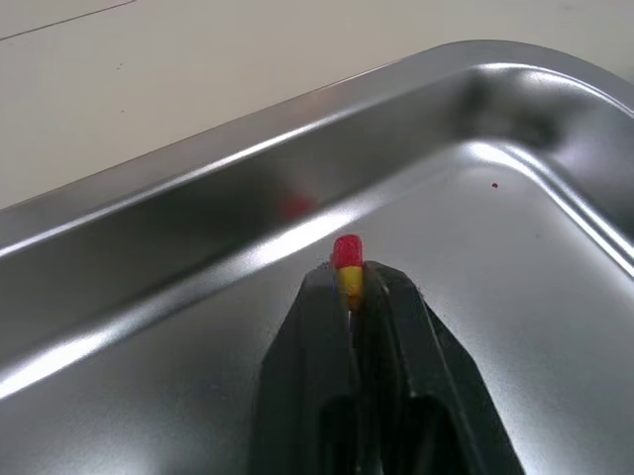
- Compared to the point at [204, 352], how much farther from the lens is the point at [144, 68] in cm?
- Roughly 5.6 cm.
- If I'm looking through this camera, how far away is the point at [482, 289] in cm?
- Around 11.9 cm.
- Camera-to-point at [380, 315] range in cm?
- Looks like 7.3 cm.
- Give the depth of the point at [84, 33] relative to the camera. Report lengths in cm.
- That's 17.3 cm.
- At what distance from the camera does the point at [410, 147] appear in cm?
- 12.8 cm.
- I want to know how far the point at [577, 160] is from the camera. Report lengths in cm.
- 12.2 cm, roughly.
- Estimate the distance that separates the point at [204, 352] and the point at [482, 289]. Report lengths in cm.
- Around 8.4 cm, point to point.
